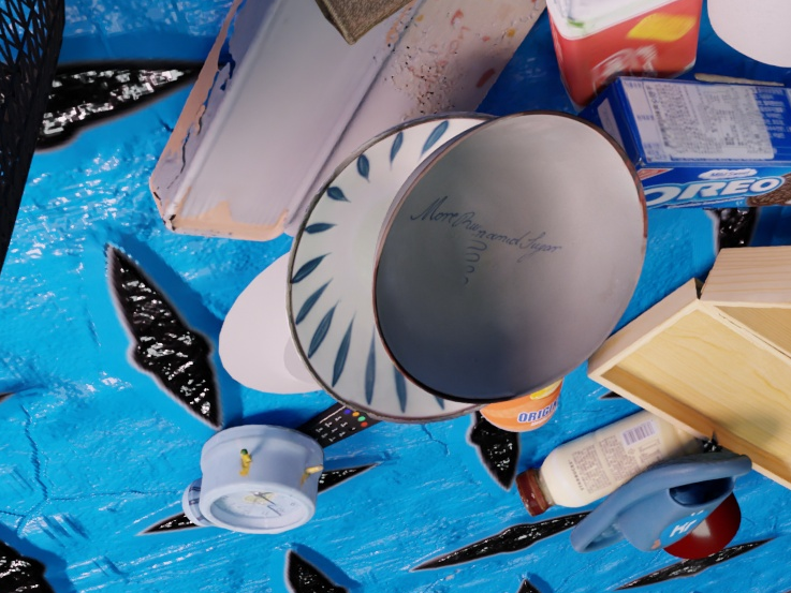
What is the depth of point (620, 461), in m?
0.829
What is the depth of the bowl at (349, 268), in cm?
55.0
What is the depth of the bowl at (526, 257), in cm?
49.2
